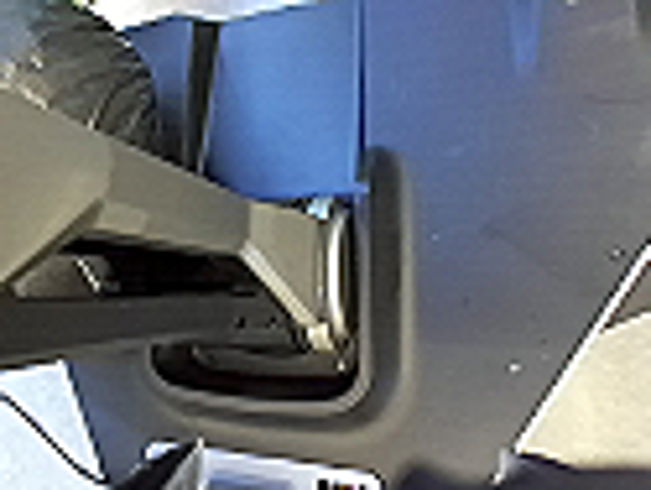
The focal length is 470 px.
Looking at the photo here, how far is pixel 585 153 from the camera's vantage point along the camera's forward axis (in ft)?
1.154

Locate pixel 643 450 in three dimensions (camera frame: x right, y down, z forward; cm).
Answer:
(37.4, 24.4, 58.7)

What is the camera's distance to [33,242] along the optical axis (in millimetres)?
143

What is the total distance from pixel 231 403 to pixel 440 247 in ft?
0.698

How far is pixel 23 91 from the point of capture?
28.9 cm

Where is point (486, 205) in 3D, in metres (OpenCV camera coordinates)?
(0.119, -0.029, 0.360)

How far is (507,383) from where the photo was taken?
34.3 cm

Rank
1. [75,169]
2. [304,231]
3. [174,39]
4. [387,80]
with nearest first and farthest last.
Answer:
[75,169]
[304,231]
[387,80]
[174,39]

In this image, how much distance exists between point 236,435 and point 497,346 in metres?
0.228

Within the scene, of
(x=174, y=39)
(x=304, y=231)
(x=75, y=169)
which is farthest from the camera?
(x=174, y=39)

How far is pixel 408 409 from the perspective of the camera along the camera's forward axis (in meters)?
0.352

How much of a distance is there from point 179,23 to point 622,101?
416 mm

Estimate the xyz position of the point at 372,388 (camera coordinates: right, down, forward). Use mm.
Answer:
(35, 108, 357)

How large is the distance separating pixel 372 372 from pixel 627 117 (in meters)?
0.257

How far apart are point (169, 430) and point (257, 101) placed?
0.340 meters

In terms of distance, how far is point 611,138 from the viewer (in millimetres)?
349

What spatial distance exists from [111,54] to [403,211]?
0.249 meters

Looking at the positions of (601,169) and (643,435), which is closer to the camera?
(601,169)

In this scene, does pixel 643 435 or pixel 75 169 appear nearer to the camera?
pixel 75 169

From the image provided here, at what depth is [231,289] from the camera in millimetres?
289

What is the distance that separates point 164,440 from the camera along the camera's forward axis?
1.447ft

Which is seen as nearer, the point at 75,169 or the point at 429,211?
the point at 75,169

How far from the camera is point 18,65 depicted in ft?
0.945
